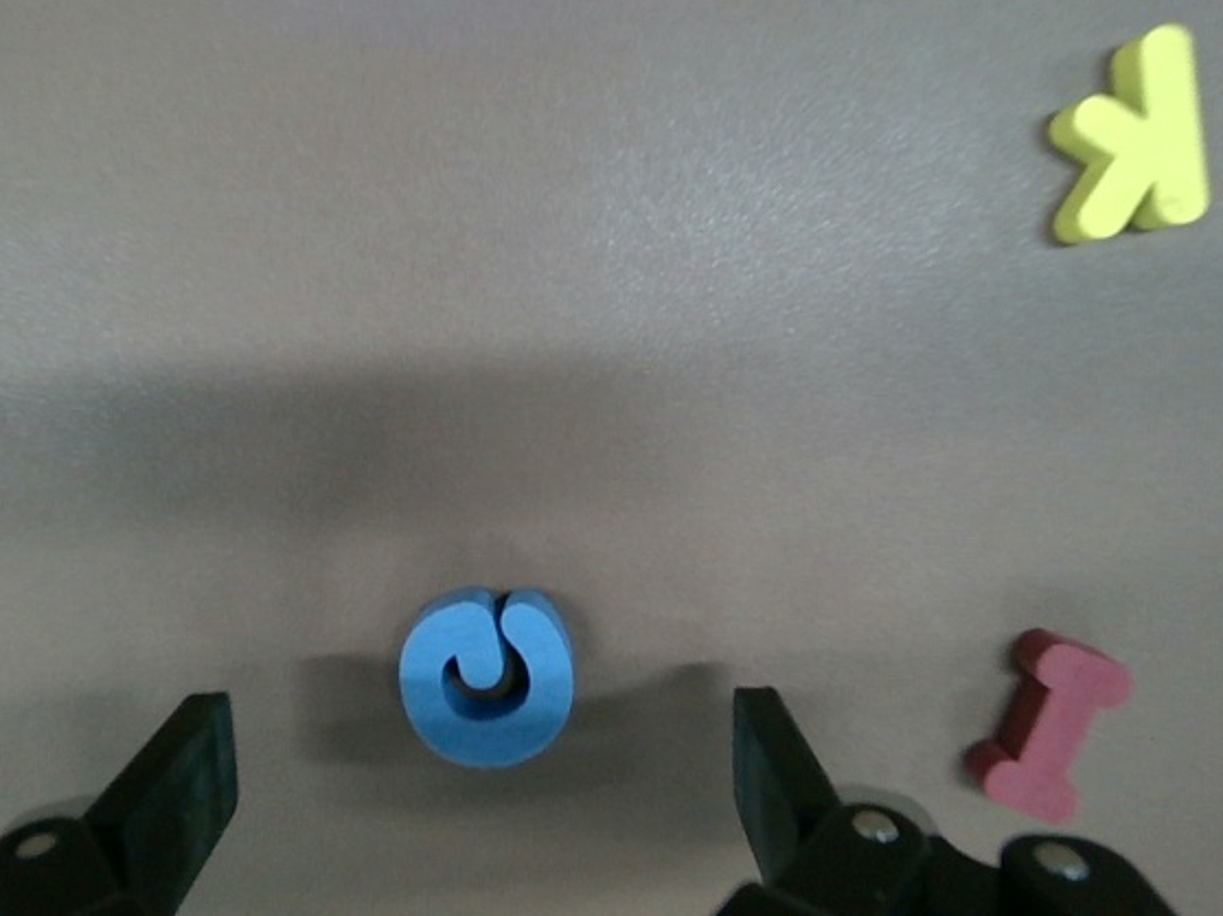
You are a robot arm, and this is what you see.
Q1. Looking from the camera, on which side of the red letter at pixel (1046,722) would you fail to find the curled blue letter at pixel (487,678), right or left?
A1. Right

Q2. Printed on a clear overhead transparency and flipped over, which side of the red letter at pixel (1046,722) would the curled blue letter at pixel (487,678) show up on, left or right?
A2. Right

